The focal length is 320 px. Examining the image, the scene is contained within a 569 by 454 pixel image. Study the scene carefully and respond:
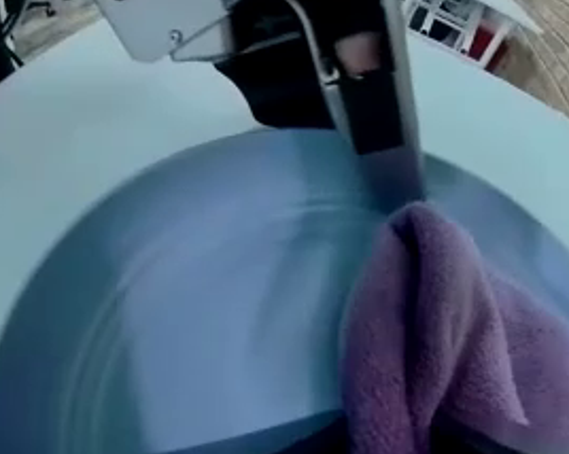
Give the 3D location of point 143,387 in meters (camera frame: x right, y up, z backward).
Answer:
(-0.053, -0.055, -0.111)

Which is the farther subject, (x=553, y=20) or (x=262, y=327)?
(x=553, y=20)

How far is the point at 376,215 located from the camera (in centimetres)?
15.3

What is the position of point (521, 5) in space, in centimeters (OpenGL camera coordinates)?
(119.8, 131.4, -127.6)

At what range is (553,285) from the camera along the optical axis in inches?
4.78

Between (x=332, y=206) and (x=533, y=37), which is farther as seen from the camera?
(x=533, y=37)

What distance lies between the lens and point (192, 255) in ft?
0.44

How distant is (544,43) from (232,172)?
1456mm

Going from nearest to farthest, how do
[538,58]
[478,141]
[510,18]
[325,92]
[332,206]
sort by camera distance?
[325,92] → [332,206] → [478,141] → [510,18] → [538,58]

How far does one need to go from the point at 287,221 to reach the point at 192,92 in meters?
0.12

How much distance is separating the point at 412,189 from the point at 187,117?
13.7 cm

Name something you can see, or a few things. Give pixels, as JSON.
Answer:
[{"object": "cloth", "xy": [417, 353]}]

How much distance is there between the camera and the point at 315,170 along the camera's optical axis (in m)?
0.15

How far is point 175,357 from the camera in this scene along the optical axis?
11.8 cm

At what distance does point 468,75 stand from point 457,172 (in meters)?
0.26

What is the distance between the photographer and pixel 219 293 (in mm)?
132

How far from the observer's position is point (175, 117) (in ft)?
0.64

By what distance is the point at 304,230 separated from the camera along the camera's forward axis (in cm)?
14.9
